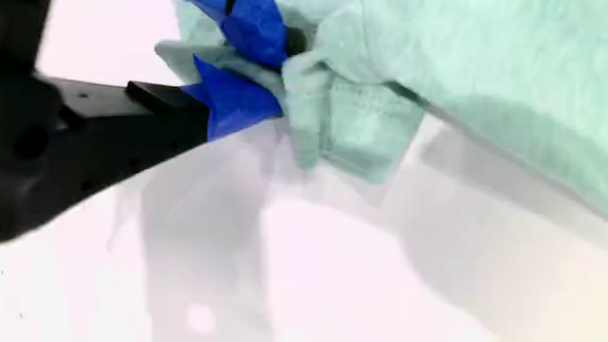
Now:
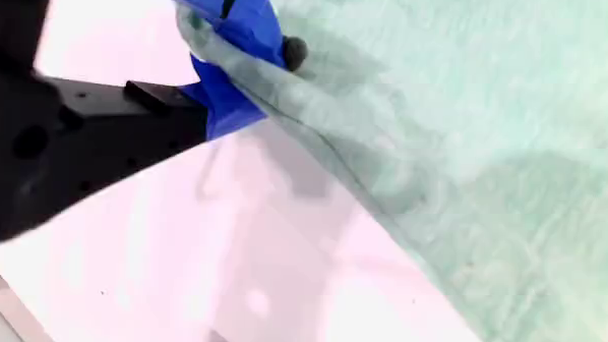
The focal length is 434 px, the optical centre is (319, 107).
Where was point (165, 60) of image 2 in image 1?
[424, 183]
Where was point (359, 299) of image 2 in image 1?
out of view
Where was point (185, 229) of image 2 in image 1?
out of view
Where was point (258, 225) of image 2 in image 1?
out of view
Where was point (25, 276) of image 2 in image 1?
out of view
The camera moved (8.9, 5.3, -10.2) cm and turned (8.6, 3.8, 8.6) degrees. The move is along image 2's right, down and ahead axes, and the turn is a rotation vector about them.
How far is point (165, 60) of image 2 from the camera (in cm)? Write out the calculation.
Match in image 1: (424, 183)
Lens distortion: too large to triangulate
Depth by eye ≈ 19.7 cm
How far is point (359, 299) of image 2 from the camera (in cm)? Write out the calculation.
Match in image 1: out of view, so can't triangulate
Depth by eye ≈ 14.3 cm
